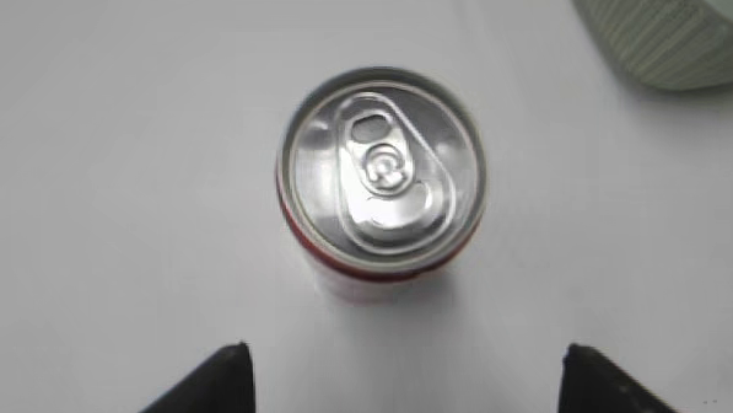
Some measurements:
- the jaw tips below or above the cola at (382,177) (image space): Below.
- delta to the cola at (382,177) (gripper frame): Left by 6 millimetres, then up by 23 millimetres, then forward by 68 millimetres.
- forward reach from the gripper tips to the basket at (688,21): 204 millimetres.
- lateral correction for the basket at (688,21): Right by 136 millimetres.
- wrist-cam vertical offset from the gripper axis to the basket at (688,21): Up by 61 millimetres.
